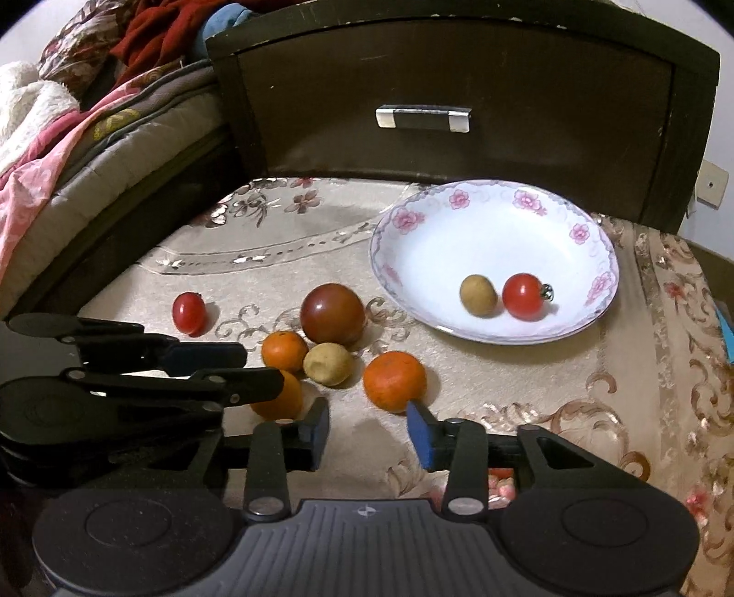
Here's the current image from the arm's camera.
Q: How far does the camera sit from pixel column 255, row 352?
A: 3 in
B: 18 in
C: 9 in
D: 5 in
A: C
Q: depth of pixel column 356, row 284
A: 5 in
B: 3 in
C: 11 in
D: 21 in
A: C
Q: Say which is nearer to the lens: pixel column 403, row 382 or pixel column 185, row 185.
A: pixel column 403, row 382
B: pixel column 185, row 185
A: A
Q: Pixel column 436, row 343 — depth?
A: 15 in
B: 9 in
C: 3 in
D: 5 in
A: B
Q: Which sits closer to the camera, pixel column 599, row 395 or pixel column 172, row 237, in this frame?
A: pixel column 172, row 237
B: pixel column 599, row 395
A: B
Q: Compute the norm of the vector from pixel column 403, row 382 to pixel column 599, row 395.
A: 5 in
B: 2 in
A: A
